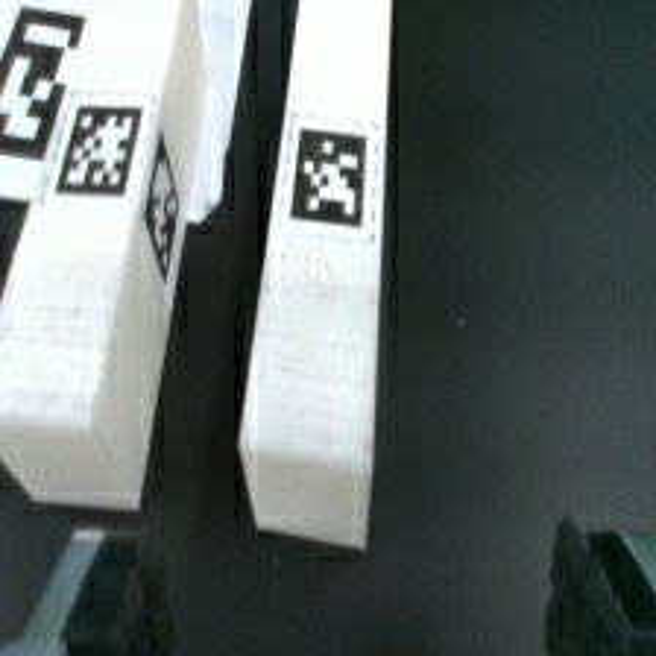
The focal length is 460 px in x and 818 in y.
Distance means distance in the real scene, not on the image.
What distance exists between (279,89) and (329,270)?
3.28 inches

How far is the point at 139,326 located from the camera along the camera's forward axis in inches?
5.08

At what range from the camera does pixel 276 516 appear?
0.122m

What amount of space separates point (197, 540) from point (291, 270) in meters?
0.050

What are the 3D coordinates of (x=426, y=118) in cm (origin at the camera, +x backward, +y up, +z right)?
(-18.1, 4.5, 3.6)

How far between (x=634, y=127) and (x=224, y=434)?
165 millimetres

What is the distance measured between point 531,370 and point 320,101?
8.1 cm

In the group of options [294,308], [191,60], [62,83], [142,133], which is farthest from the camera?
[62,83]

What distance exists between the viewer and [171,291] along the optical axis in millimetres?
152

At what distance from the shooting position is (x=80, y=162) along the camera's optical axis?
0.133m

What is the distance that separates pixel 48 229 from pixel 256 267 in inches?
2.38

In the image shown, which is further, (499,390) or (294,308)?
(499,390)

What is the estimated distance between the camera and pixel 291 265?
121 millimetres

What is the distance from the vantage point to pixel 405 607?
122mm

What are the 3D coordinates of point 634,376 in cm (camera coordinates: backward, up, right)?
(-14.4, -0.9, 9.3)

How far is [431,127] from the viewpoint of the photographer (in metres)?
0.179

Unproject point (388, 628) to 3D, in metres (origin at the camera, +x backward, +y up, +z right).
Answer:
(-0.121, -0.045, 0.014)

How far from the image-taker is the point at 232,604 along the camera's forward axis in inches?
4.83

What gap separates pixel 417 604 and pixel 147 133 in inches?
4.22

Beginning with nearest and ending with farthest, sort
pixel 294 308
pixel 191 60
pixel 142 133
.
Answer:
pixel 294 308 < pixel 142 133 < pixel 191 60

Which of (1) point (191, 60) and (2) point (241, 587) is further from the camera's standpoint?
(1) point (191, 60)

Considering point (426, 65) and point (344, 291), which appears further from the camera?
point (426, 65)

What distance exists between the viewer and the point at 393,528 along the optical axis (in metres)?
0.129
